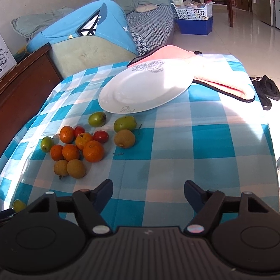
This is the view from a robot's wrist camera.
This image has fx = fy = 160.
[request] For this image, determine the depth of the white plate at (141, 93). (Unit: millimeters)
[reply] around 310 millimeters
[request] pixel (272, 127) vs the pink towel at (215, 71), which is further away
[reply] pixel (272, 127)
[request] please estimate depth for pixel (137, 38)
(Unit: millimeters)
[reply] around 495 millimeters
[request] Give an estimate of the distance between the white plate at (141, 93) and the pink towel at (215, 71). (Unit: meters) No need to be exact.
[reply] around 0.15 meters
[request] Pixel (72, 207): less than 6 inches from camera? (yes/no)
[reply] yes
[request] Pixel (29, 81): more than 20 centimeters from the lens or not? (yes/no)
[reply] yes
